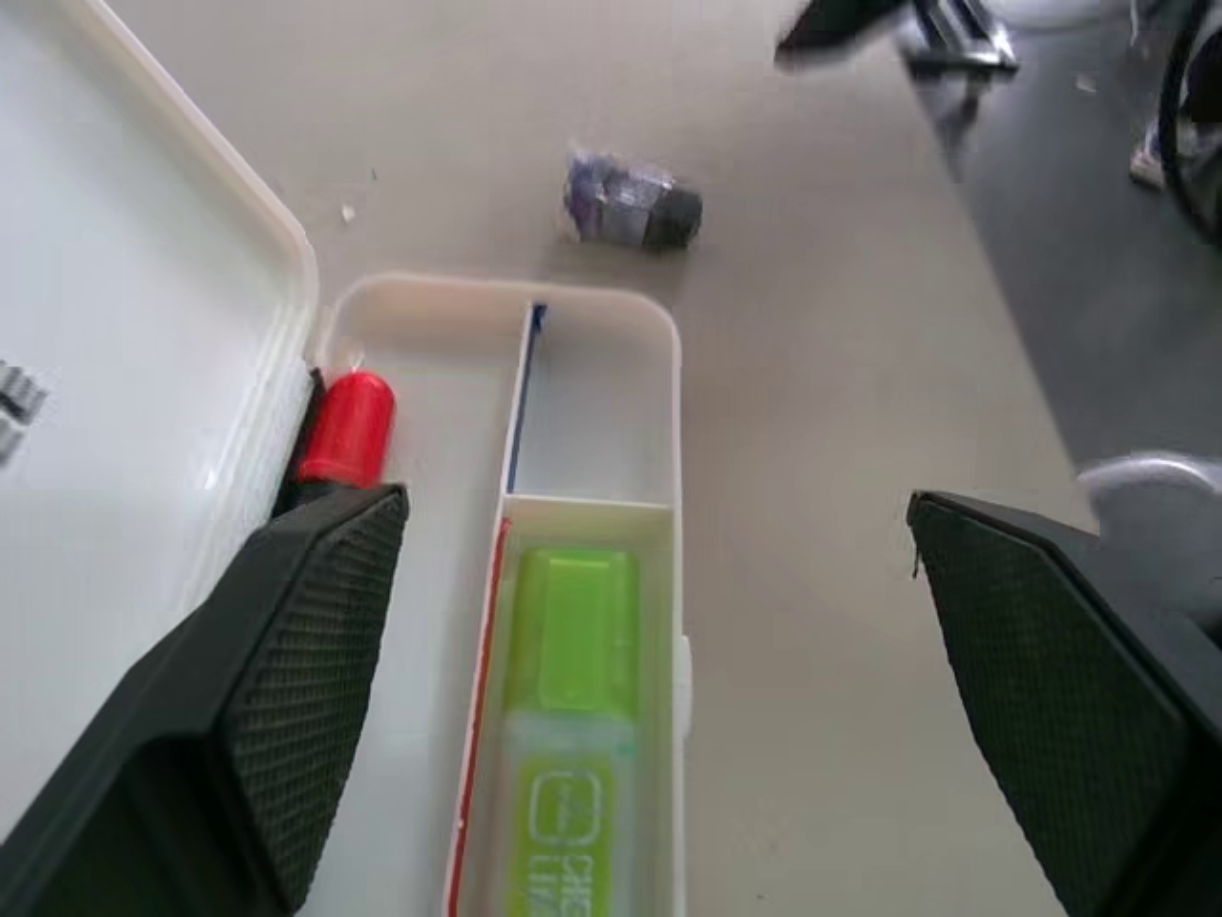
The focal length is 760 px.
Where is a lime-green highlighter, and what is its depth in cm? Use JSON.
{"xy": [566, 774], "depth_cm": 14.2}
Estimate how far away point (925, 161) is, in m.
0.252
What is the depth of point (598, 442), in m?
0.184
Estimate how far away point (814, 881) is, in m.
0.134
